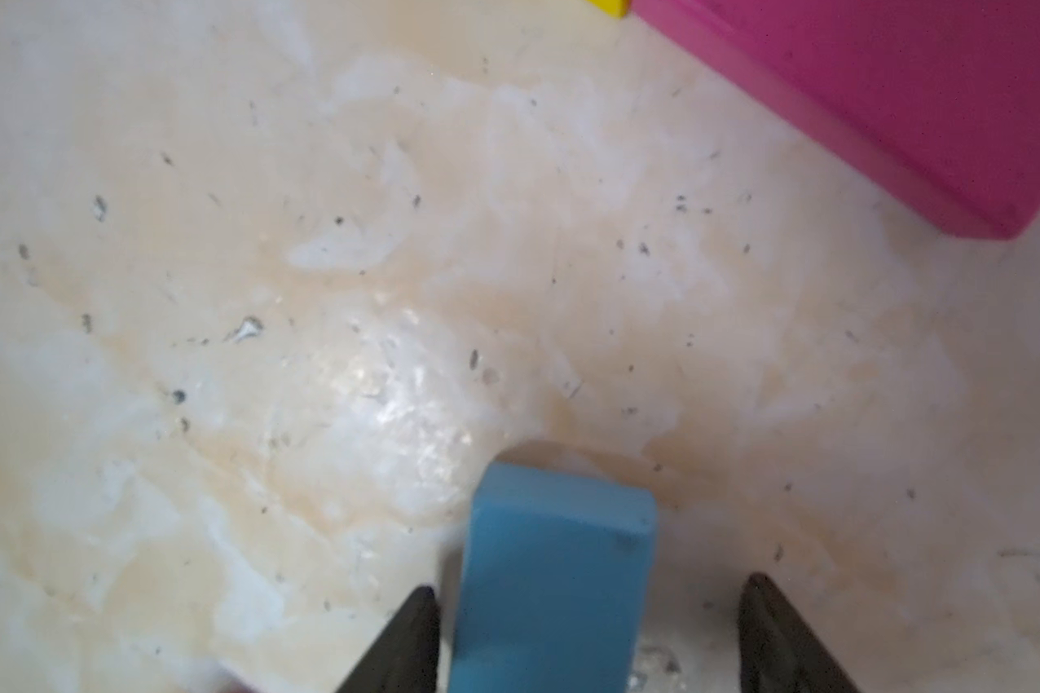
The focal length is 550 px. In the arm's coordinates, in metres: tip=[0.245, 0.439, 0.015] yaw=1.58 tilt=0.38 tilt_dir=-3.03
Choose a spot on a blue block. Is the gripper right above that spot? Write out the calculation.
Blue block: at (549, 628)
Spot straight below the gripper: (575, 629)
Error right in the image ≈ -0.003 m
Error up in the image ≈ 0.007 m
Image right, in the arm's axes = (cos(yaw), sin(yaw)) = (cos(1.58), sin(1.58)) = (-0.009, 1.000)
Image up, in the arm's axes = (-sin(yaw), cos(yaw)) = (-1.000, -0.009)
Move = error right · image right + error up · image up = -0.003 · (-0.009, 1.000) + 0.007 · (-1.000, -0.009) = (-0.007, -0.003) m
Goal = tip + move = (0.245, 0.439) + (-0.007, -0.003) = (0.238, 0.436) m
Distance to move = √((-0.007)² + (-0.003)²) = 0.008 m
Lined up (within 0.02 m)? 0.008 < 0.02, so yes
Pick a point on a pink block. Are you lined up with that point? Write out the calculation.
Pink block: at (887, 27)
Spot straight below the gripper: (575, 629)
Error right in the image ≈ 0.040 m
Error up in the image ≈ 0.087 m
Image right, in the arm's axes = (cos(yaw), sin(yaw)) = (cos(1.58), sin(1.58)) = (-0.009, 1.000)
Image up, in the arm's axes = (-sin(yaw), cos(yaw)) = (-1.000, -0.009)
Move = error right · image right + error up · image up = 0.040 · (-0.009, 1.000) + 0.087 · (-1.000, -0.009) = (-0.087, 0.039) m
Goal = tip + move = (0.245, 0.439) + (-0.087, 0.039) = (0.158, 0.478) m
Distance to move = √((-0.087)² + 0.039²) = 0.095 m
Lined up (within 0.02 m)? 0.095 ≥ 0.02, so no
